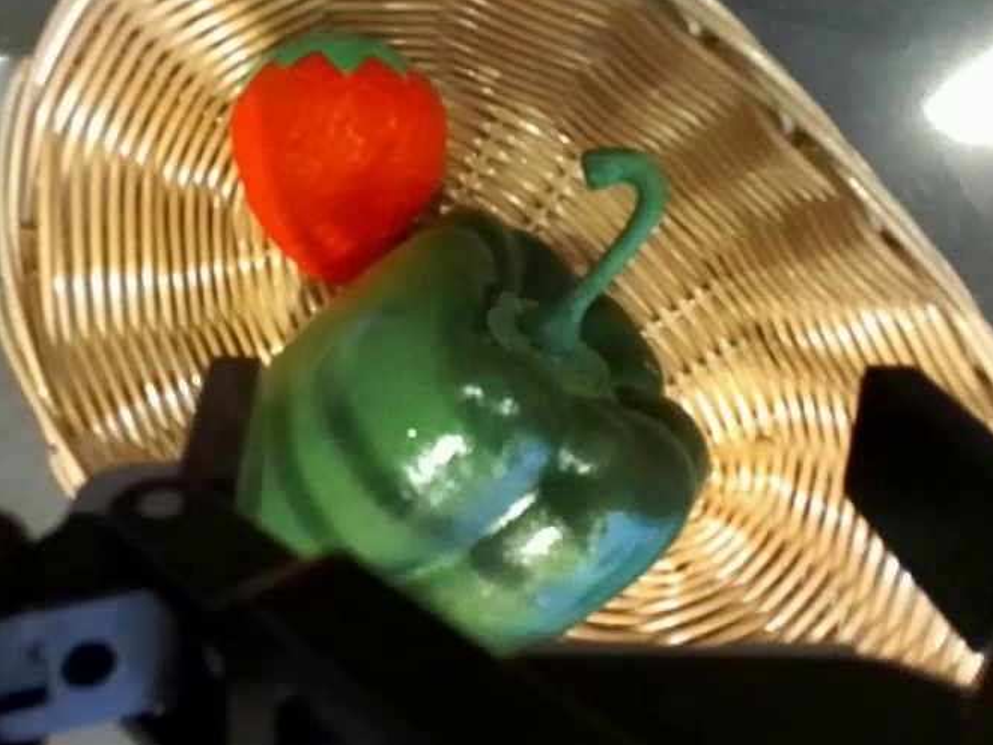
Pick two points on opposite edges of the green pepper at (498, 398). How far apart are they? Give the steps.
Real span ≈ 7.0 cm
Edge pixels: (384, 258), (641, 573)
Apparent span = √((641 - 384)² + (573 - 258)²) = 407 px
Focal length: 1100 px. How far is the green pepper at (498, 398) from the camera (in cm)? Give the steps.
Depth = focal length · real span / apparent span = 1100 · 7.0 / 407 = 18.9 cm
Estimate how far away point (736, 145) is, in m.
0.209
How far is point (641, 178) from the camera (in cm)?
20.0
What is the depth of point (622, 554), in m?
0.186
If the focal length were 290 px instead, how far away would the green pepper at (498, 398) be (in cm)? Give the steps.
Depth = focal length · real span / apparent span = 290 · 7.0 / 407 = 5.0 cm
